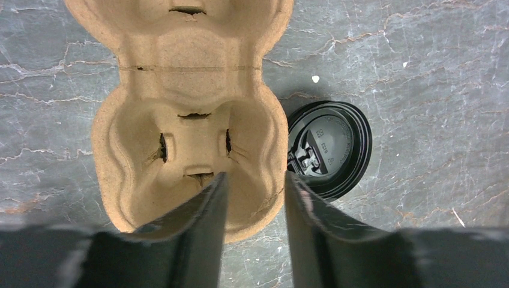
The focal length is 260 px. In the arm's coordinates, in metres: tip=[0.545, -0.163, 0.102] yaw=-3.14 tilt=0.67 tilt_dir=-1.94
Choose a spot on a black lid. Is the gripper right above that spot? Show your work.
Black lid: pixel (329, 145)
Where the gripper would land: (251, 172)
Gap right in the image ≈ 0.090 m
Gap up in the image ≈ -0.006 m, after correcting for the viewing angle (in raw pixels, the point is above the landing spot)
Image right, in the arm's axes = (cos(yaw), sin(yaw)) = (cos(-3.14), sin(-3.14)) = (-1.000, -0.002)
Image up, in the arm's axes = (-sin(yaw), cos(yaw)) = (0.002, -1.000)
Move = gap right * image right + gap up * image up = 0.090 * (-1.000, -0.002) + (-0.006) * (0.002, -1.000) = (-0.090, 0.006) m
Target = tip + move = (0.545, -0.163) + (-0.090, 0.006) = (0.455, -0.157) m
Length of the move = sqrt((-0.090)^2 + 0.006^2) = 0.090 m
Lined up (within 0.02 m)? 0.090 >= 0.02, so no
